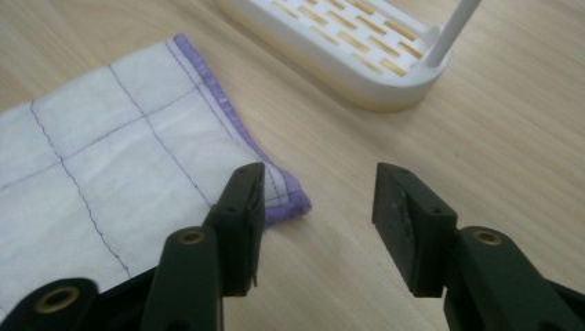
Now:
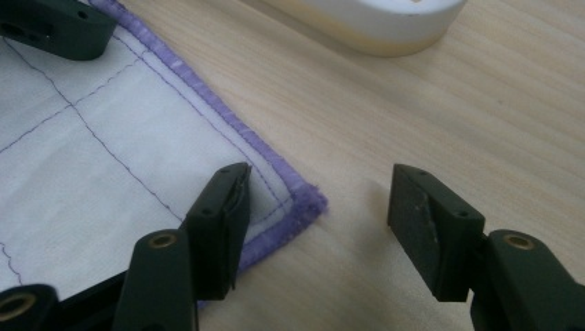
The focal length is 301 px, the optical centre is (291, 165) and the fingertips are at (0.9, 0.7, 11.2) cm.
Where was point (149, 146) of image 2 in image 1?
[194, 151]
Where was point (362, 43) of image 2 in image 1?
[358, 100]
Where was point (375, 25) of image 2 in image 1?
[368, 89]
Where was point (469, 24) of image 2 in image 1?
[441, 95]
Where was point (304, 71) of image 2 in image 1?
[313, 114]
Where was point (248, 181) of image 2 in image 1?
[263, 180]
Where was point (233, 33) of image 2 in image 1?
[266, 81]
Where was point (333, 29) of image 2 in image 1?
[338, 87]
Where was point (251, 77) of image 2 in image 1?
[274, 114]
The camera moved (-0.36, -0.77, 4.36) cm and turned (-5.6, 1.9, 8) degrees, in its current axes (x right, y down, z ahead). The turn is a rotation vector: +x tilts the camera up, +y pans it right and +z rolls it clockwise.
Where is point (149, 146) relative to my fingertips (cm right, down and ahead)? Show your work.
Same point in image 1: (194, 151)
Lens distortion: small
Corrected for the turn = (194, 151) rotated by (5.6, -1.9, -8) degrees = (179, 136)
Disparity in x = 179 − 149 = 30 px
Pixels from centre = 179 − 291 = -112 px
Depth = (focal length × move right − pixels from centre × move ahead) ÷ disparity = (301 × (-0.36) − (-112) × 4.36) ÷ 30 = (-108.36 − (-488.32)) ÷ 30 = 379.96 ÷ 30 = 12.7 cm
Right of the camera = (x − centre x) × depth ÷ focal length = (149 − 291) × 12.7 ÷ 301 = -6.0 cm
Down from the camera = (y − centre y) × depth ÷ focal length = (146 − 165) × 12.7 ÷ 301 = -0.8 cm
Offset = (right, down, depth) − fingertips = (-6.0, -0.8, 12.7) − (0.9, 0.7, 11.2) = (-6.9, -1.5, 1.5) cm
Would closing now pinch that exact spot? no
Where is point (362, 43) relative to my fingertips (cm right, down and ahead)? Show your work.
Same point in image 1: (358, 100)
Lens distortion: small
Corrected for the turn = (358, 100) rotated by (5.6, -1.9, -8) degrees = (337, 61)
Disparity in x = 337 − 362 = -25 px
Pixels from centre = 337 − 291 = 46 px
Depth = (focal length × move right − pixels from centre × move ahead) ÷ disparity = (301 × (-0.36) − 46 × 4.36) ÷ (-25) = (-108.36 − 200.56) ÷ (-25) = -308.92 ÷ (-25) = 12.4 cm
Right of the camera = (x − centre x) × depth ÷ focal length = (362 − 291) × 12.4 ÷ 301 = 2.9 cm
Down from the camera = (y − centre y) × depth ÷ focal length = (43 − 165) × 12.4 ÷ 301 = -5.0 cm
Offset = (right, down, depth) − fingertips = (2.9, -5.0, 12.4) − (0.9, 0.7, 11.2) = (2.0, -5.7, 1.2) cm
Would closing now pinch that exact spot? no
